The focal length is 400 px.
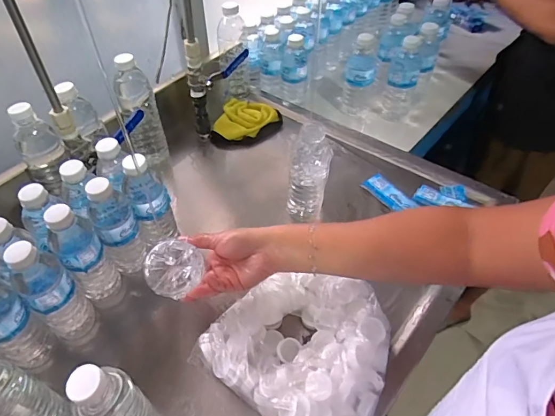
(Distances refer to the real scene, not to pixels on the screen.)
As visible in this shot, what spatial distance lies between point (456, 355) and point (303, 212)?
1.021 metres

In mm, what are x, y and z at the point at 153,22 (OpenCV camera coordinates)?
(-244, -365, 768)

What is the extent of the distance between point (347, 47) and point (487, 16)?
1.361ft

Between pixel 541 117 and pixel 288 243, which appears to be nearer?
pixel 288 243

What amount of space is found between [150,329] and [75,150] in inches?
11.83

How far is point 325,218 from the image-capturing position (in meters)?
0.685

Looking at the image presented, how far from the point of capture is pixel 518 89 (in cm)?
94.8

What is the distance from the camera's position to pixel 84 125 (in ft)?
1.915

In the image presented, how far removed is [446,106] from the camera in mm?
958

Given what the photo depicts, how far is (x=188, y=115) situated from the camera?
80.6cm

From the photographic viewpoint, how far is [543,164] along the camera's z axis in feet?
3.305

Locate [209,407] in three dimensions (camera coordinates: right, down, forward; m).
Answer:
(-0.082, 0.240, 0.476)

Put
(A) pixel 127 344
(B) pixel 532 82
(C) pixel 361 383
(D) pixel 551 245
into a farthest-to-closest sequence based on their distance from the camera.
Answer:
(B) pixel 532 82 > (A) pixel 127 344 > (C) pixel 361 383 > (D) pixel 551 245

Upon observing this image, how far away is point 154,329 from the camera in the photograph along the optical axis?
62.2 centimetres

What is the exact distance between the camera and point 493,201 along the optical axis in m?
0.696

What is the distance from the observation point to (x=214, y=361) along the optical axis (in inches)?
19.12

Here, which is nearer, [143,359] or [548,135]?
[143,359]

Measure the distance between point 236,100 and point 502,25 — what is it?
0.807 m

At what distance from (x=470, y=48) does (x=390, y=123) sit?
1.333 ft

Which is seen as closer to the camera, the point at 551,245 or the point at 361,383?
the point at 551,245

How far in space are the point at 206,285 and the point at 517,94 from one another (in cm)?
85.5

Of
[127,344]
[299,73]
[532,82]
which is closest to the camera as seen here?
[127,344]

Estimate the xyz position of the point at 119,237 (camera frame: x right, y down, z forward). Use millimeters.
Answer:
(-212, 39, 518)
